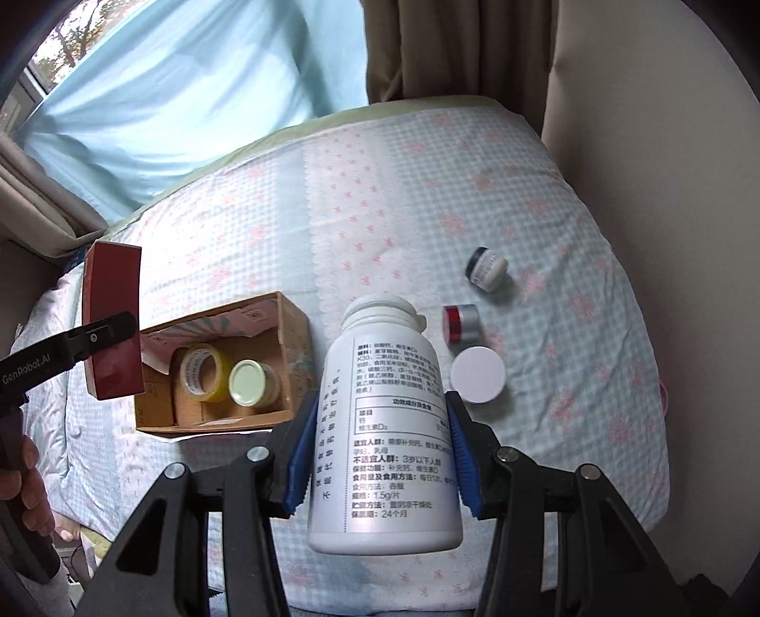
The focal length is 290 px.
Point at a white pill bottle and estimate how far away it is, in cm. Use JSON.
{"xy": [384, 427], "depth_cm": 7.9}
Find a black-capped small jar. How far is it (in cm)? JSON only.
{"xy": [486, 267], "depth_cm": 37.2}
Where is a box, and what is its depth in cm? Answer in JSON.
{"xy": [295, 342], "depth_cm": 37.2}
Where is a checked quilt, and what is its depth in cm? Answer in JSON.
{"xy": [570, 356], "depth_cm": 35.7}
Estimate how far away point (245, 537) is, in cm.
4.4
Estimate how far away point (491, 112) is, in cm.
52.5
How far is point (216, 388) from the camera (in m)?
0.396
